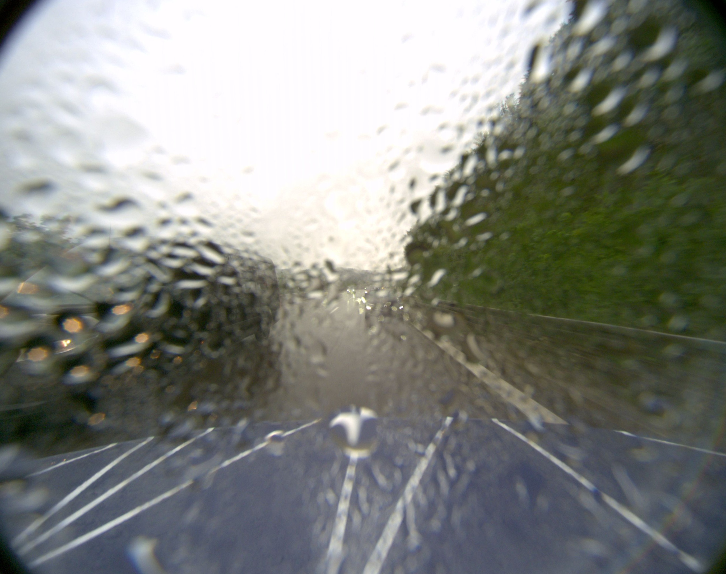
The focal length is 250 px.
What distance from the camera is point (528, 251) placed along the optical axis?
11331 mm

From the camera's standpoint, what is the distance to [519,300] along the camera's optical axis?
8.80m

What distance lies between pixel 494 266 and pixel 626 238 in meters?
4.41

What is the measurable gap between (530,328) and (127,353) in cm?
651

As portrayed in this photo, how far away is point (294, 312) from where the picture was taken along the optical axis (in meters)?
16.9

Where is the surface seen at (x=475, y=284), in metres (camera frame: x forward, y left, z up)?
(13.66, -5.93, 0.30)

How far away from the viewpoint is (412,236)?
65.7 metres

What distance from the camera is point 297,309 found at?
19589 millimetres

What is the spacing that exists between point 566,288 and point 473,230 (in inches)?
457

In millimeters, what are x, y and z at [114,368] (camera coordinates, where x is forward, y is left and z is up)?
(3063, 2999, -950)

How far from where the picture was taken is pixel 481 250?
51.6 ft

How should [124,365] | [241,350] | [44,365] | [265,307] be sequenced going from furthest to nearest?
1. [265,307]
2. [241,350]
3. [124,365]
4. [44,365]

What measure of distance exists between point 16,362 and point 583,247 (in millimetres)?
11023

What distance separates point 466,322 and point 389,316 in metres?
4.83

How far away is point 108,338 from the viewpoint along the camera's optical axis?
3094mm

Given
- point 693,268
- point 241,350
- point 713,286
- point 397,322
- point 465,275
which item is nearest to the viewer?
point 713,286

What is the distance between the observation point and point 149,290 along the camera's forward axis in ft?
13.9

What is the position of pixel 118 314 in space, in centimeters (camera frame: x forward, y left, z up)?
(334, 321, -32)

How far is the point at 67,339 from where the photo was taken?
2800mm

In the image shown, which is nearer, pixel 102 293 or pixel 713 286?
pixel 713 286

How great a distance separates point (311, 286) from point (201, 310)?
57510mm

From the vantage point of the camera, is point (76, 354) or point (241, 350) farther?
point (241, 350)
